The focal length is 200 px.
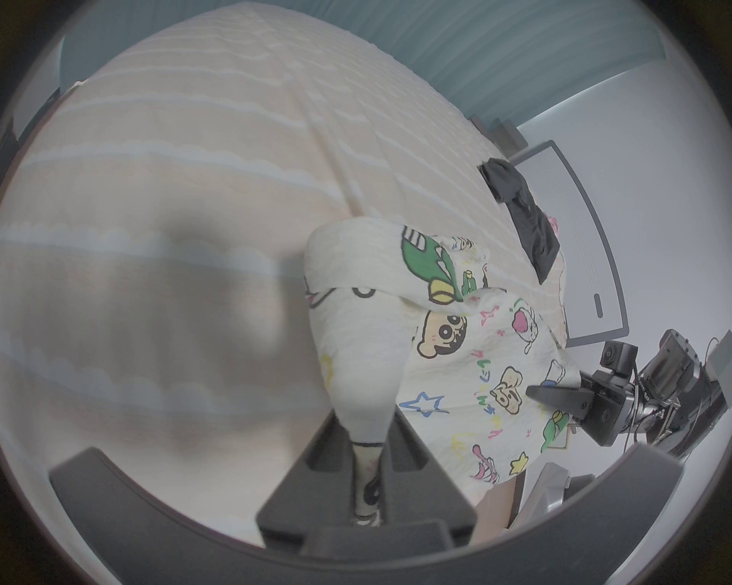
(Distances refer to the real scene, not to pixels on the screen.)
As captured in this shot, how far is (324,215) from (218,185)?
0.080m

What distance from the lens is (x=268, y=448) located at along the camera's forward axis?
8.5 cm

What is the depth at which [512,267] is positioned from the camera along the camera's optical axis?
1.319ft

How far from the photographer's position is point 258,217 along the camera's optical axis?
115mm

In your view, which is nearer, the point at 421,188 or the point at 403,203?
the point at 403,203

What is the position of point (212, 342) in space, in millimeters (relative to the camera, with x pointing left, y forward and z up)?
(80, 86, -26)

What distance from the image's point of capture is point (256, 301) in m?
0.104

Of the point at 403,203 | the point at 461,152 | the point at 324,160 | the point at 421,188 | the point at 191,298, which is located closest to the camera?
the point at 191,298

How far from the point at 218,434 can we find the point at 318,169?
7.85 inches

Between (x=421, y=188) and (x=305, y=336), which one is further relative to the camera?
(x=421, y=188)

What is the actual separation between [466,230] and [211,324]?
333mm

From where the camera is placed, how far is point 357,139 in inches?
7.56

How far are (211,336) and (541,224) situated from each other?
87.4cm

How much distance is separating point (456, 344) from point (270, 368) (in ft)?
0.374

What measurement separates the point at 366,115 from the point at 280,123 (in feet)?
0.496

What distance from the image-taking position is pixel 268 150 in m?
0.129

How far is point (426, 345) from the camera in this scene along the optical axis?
109mm

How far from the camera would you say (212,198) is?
0.100 metres

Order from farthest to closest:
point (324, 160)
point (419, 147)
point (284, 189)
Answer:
point (419, 147) → point (324, 160) → point (284, 189)

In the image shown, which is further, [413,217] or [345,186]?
[413,217]

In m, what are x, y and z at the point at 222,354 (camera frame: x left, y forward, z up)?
(0.075, 0.087, -0.032)

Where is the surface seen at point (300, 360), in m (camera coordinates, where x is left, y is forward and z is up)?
(0.038, 0.109, -0.039)

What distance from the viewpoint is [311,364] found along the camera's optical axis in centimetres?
11.2
